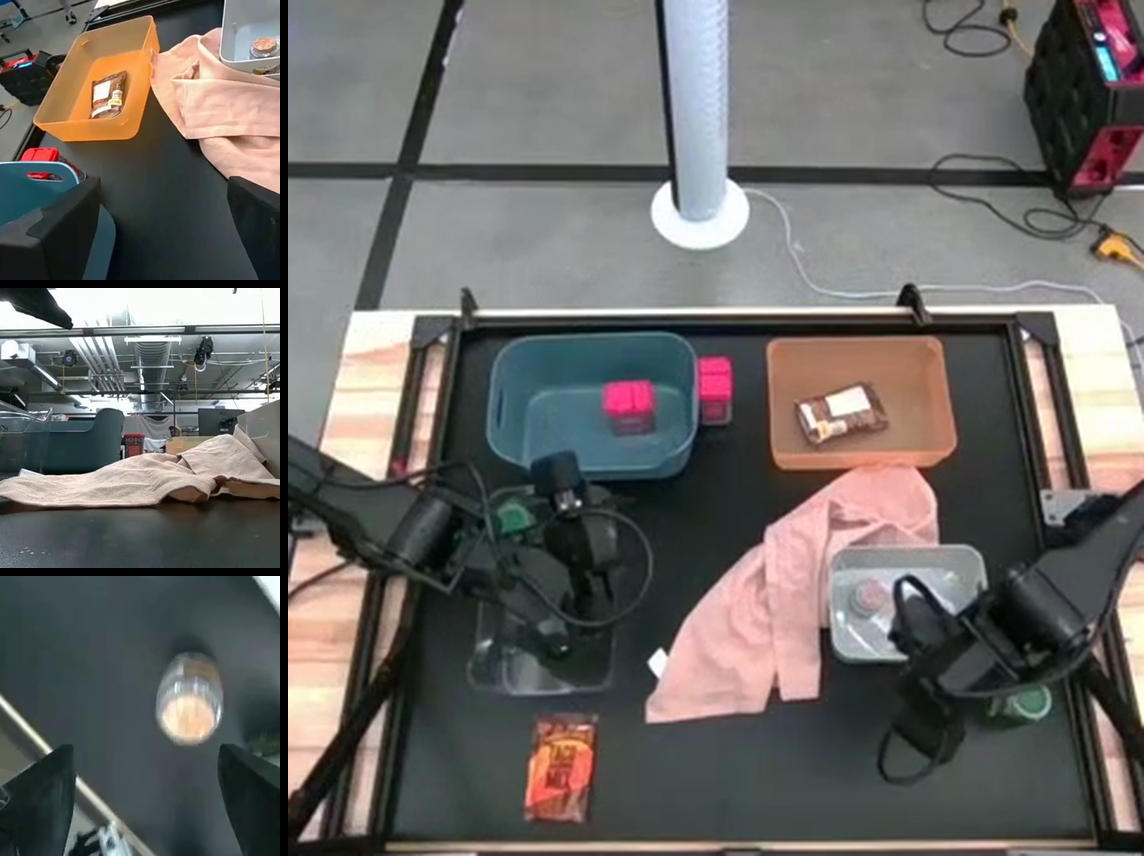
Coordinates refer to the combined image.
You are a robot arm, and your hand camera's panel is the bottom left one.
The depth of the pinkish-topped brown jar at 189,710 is 19.3 cm.
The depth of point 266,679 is 24.2 cm.
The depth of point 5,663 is 28.0 cm.
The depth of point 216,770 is 28.5 cm.
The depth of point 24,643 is 26.8 cm.
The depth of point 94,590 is 23.8 cm.
